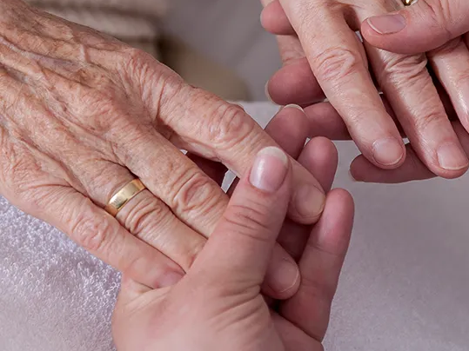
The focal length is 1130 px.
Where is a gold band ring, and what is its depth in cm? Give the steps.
Pixel: (123, 196)
Opposite edges: (106, 211), (141, 182)
Span in pixels = √((141 − 106)² + (211 − 182)²) = 45 px
Real span ≈ 1.9 cm
Distance = focal length × real span / span in pixels = 1130 × 1.9 / 45 = 47.7 cm
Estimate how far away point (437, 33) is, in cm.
52.9
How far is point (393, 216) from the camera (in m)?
0.550
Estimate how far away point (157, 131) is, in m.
0.488
